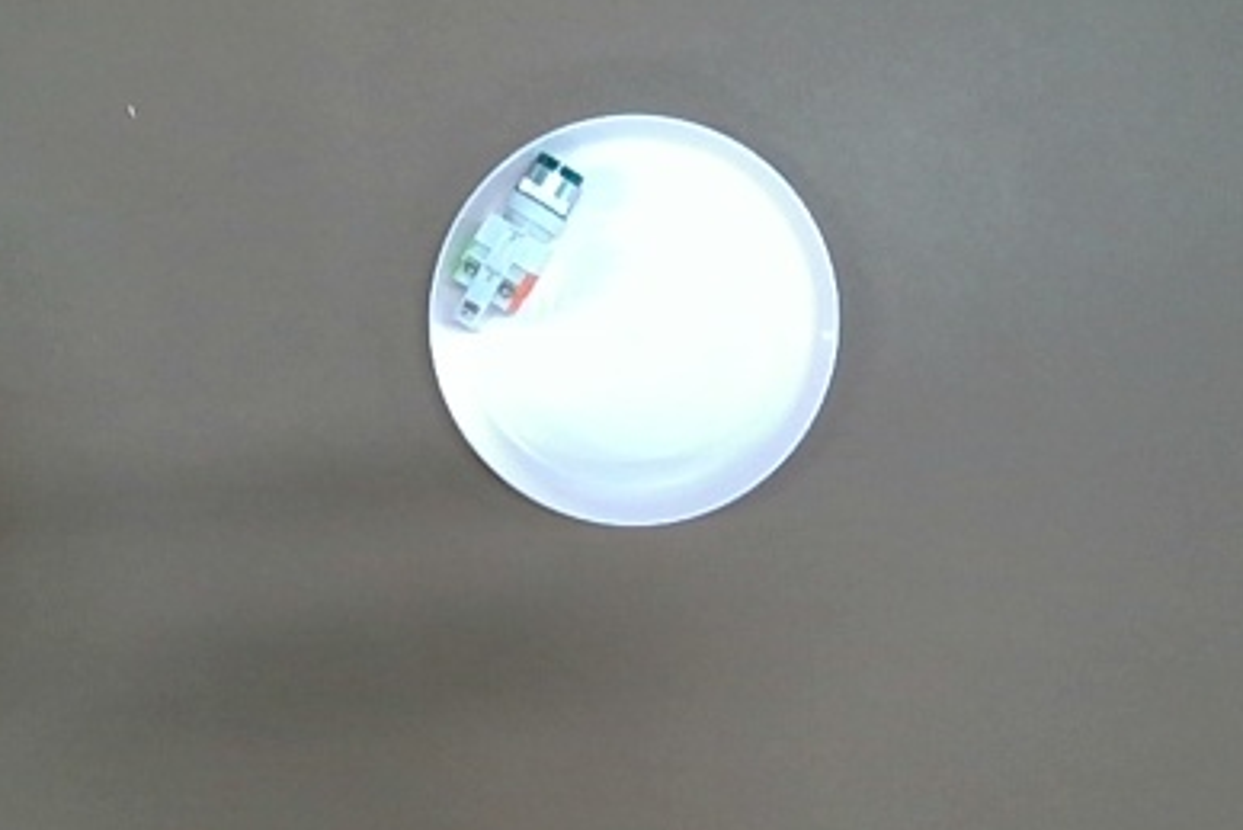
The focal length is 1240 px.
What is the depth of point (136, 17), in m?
0.565
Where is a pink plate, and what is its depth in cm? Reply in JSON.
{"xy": [671, 415], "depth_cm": 57.5}
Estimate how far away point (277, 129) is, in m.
0.569
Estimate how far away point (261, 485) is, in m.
0.589
